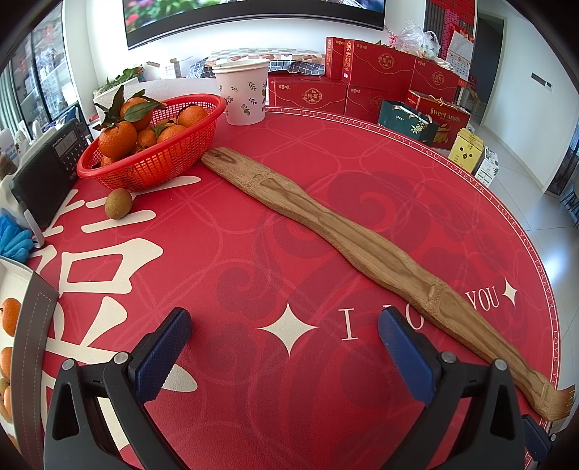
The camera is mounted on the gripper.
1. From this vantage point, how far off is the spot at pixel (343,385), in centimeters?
9.3 cm.
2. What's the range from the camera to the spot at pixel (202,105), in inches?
8.4 in.
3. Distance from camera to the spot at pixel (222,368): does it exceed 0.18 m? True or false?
False.
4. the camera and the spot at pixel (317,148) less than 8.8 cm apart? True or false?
False.
